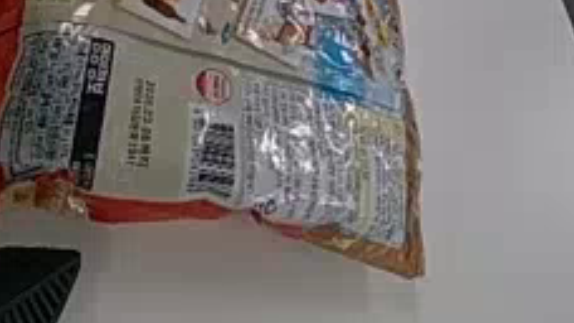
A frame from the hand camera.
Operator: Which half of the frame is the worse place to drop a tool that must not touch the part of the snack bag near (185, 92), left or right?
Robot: Left
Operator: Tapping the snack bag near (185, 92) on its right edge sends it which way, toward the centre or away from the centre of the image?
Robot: Away from the centre
